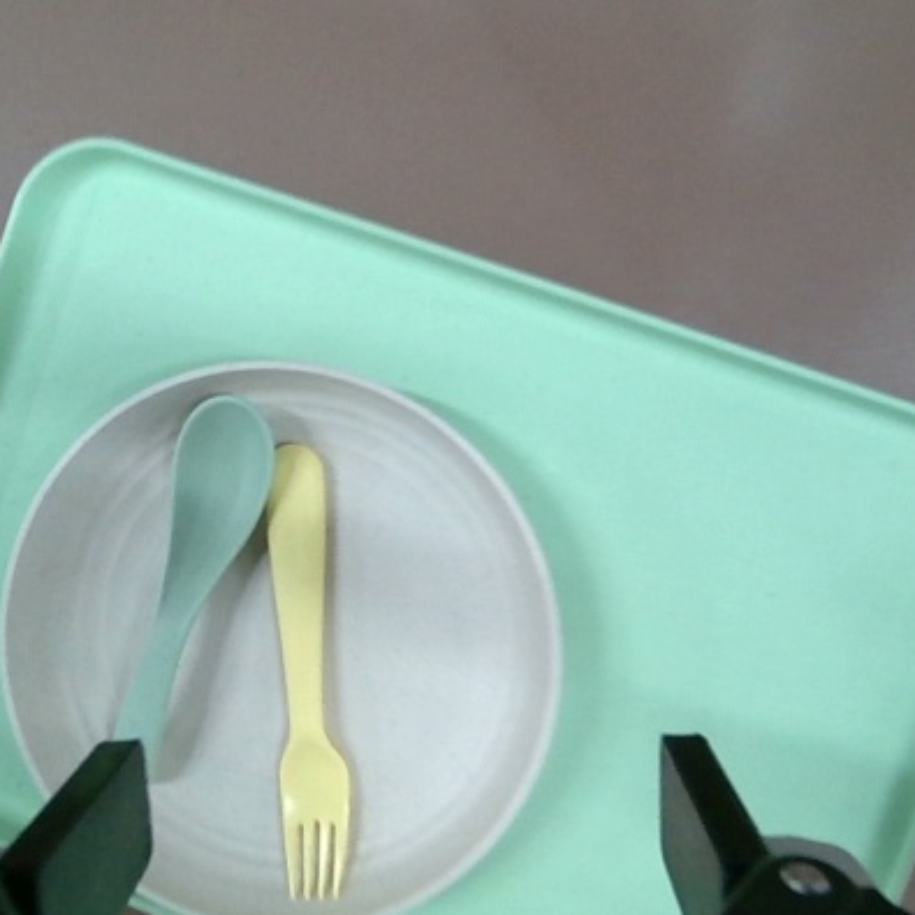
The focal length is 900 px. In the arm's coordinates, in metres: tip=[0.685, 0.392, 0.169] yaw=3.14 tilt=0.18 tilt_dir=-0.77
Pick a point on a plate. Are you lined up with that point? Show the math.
Plate: pixel (441, 635)
Where the gripper would land: (487, 600)
Error right in the image: about -0.017 m
Error up in the image: about -0.012 m
Image right, in the arm's axes = (cos(yaw), sin(yaw)) = (cos(3.14), sin(3.14)) = (-1.000, 0.002)
Image up, in the arm's axes = (-sin(yaw), cos(yaw)) = (-0.002, -1.000)
Move = error right * image right + error up * image up = -0.017 * (-1.000, 0.002) + (-0.012) * (-0.002, -1.000) = (0.017, 0.012) m
Goal = tip + move = (0.685, 0.392) + (0.017, 0.012) = (0.702, 0.404) m
Length of the move = sqrt(0.017^2 + 0.012^2) = 0.021 m
Lined up (within 0.02 m)? 0.021 >= 0.02, so no
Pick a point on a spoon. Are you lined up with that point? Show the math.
Spoon: pixel (223, 448)
Where the gripper would land: (487, 600)
Error right in the image: about -0.090 m
Error up in the image: about 0.056 m
Image right, in the arm's axes = (cos(yaw), sin(yaw)) = (cos(3.14), sin(3.14)) = (-1.000, 0.002)
Image up, in the arm's axes = (-sin(yaw), cos(yaw)) = (-0.002, -1.000)
Move = error right * image right + error up * image up = -0.090 * (-1.000, 0.002) + 0.056 * (-0.002, -1.000) = (0.090, -0.056) m
Goal = tip + move = (0.685, 0.392) + (0.090, -0.056) = (0.775, 0.336) m
Length of the move = sqrt(0.090^2 + (-0.056)^2) = 0.106 m
Lined up (within 0.02 m)? 0.106 >= 0.02, so no
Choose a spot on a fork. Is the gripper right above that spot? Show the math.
Fork: pixel (311, 772)
Where the gripper would land: (487, 600)
Error right in the image: about -0.064 m
Error up in the image: about -0.061 m
Image right, in the arm's axes = (cos(yaw), sin(yaw)) = (cos(3.14), sin(3.14)) = (-1.000, 0.002)
Image up, in the arm's axes = (-sin(yaw), cos(yaw)) = (-0.002, -1.000)
Move = error right * image right + error up * image up = -0.064 * (-1.000, 0.002) + (-0.061) * (-0.002, -1.000) = (0.064, 0.061) m
Goal = tip + move = (0.685, 0.392) + (0.064, 0.061) = (0.749, 0.453) m
Length of the move = sqrt(0.064^2 + 0.061^2) = 0.088 m
Lined up (within 0.02 m)? 0.088 >= 0.02, so no
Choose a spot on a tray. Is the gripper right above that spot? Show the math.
Tray: pixel (791, 552)
Where the gripper would land: (487, 600)
Error right in the image: about 0.106 m
Error up in the image: about 0.016 m
Image right, in the arm's axes = (cos(yaw), sin(yaw)) = (cos(3.14), sin(3.14)) = (-1.000, 0.002)
Image up, in the arm's axes = (-sin(yaw), cos(yaw)) = (-0.002, -1.000)
Move = error right * image right + error up * image up = 0.106 * (-1.000, 0.002) + 0.016 * (-0.002, -1.000) = (-0.106, -0.016) m
Goal = tip + move = (0.685, 0.392) + (-0.106, -0.016) = (0.579, 0.376) m
Length of the move = sqrt((-0.106)^2 + (-0.016)^2) = 0.107 m
Lined up (within 0.02 m)? 0.107 >= 0.02, so no
